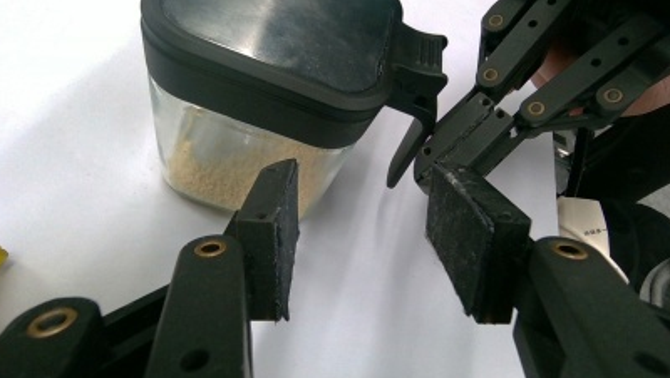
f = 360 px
Query: From the viewpoint of this shot, is the surface at (449, 30) under 41 cm away?
A: No
B: Yes
Result: B
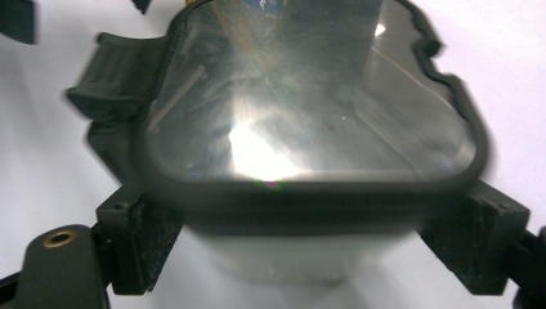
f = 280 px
Query: From the viewpoint of this shot, is the surface at (524, 155) under 10 cm away?
A: No
B: Yes
Result: A
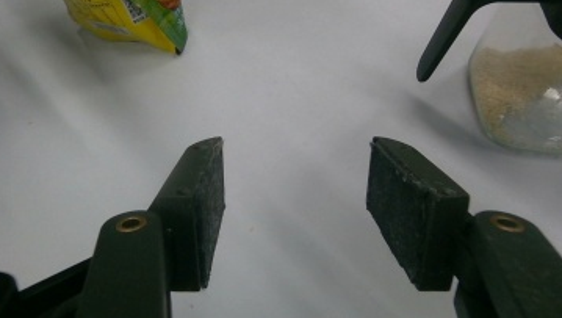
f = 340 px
Query: From the viewpoint of this shot, is the surface at (172, 35) under 13 cm away?
A: Yes
B: No
Result: B
